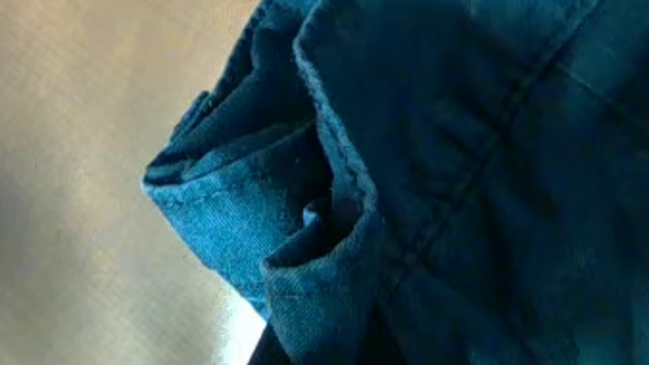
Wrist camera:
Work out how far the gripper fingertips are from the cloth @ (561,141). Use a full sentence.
The cloth @ (561,141) sits 60 mm from the gripper's fingertips.
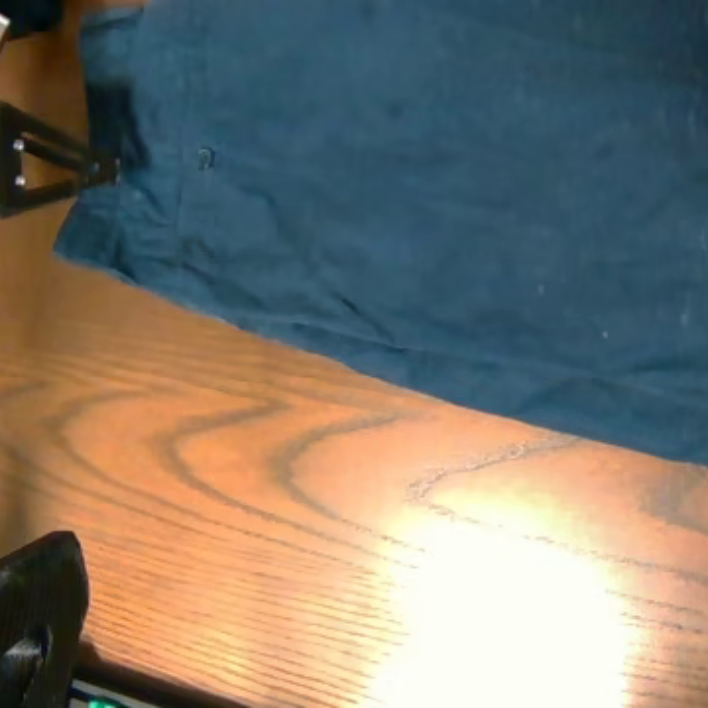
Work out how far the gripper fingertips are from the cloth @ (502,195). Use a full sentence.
The cloth @ (502,195) sits 317 mm from the gripper's fingertips.
